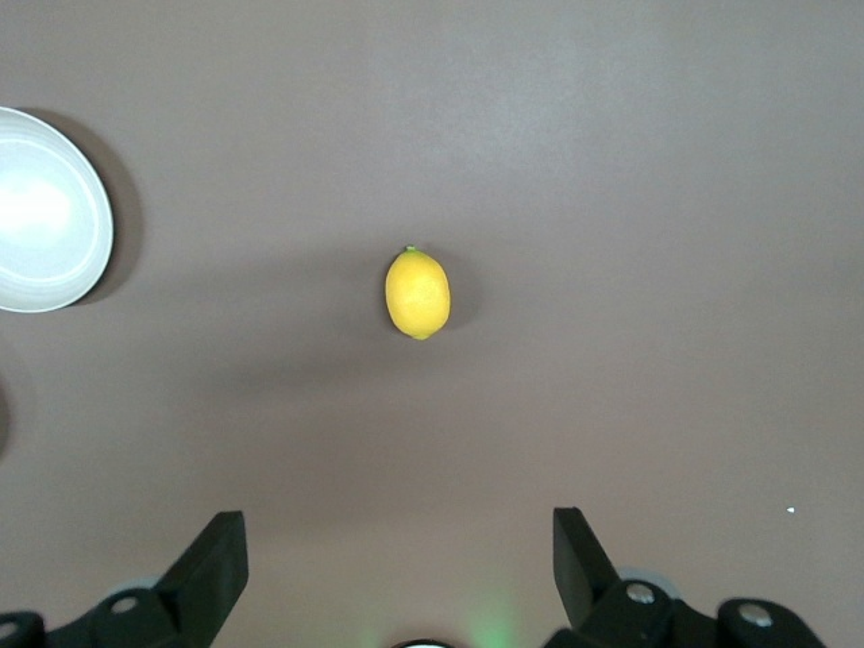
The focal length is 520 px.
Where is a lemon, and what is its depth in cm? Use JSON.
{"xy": [416, 294], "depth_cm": 49.6}
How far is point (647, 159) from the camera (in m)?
0.520
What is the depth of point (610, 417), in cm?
59.9
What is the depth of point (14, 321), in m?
0.567
